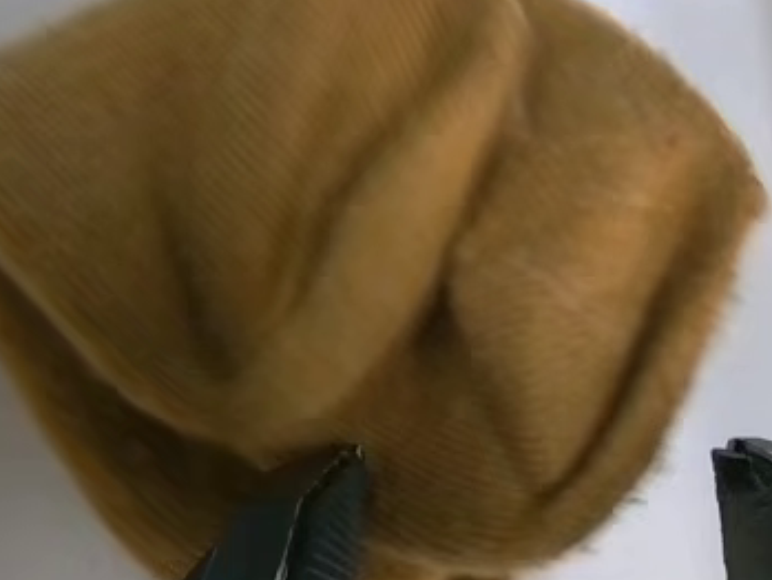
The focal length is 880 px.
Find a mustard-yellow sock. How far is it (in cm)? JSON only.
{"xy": [339, 231], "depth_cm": 9.4}
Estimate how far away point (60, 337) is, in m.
0.096
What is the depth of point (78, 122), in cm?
9.6
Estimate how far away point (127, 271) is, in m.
0.094
